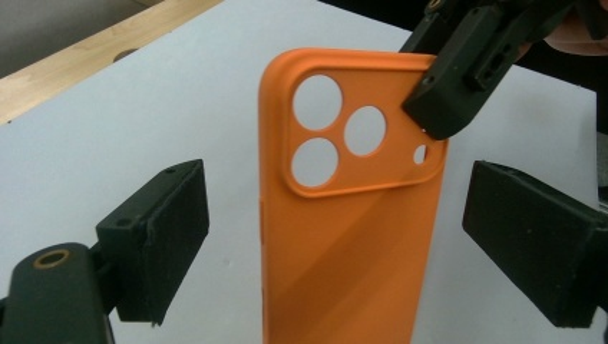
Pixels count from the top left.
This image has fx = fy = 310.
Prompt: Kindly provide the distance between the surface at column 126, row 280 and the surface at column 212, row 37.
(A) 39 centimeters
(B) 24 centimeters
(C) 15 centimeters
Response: A

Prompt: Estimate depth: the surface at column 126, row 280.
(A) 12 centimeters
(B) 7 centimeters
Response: B

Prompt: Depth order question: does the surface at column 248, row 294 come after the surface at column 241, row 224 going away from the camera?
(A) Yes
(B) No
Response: B

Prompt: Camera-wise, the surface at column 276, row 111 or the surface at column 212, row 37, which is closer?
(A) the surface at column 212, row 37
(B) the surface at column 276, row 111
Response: B

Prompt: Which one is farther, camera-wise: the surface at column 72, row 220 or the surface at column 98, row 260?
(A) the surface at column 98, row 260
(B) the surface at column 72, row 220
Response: B

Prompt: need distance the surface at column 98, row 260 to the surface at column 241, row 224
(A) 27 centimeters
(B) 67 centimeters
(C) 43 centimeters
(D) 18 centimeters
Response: D

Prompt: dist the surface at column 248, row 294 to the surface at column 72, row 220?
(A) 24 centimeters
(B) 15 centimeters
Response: B

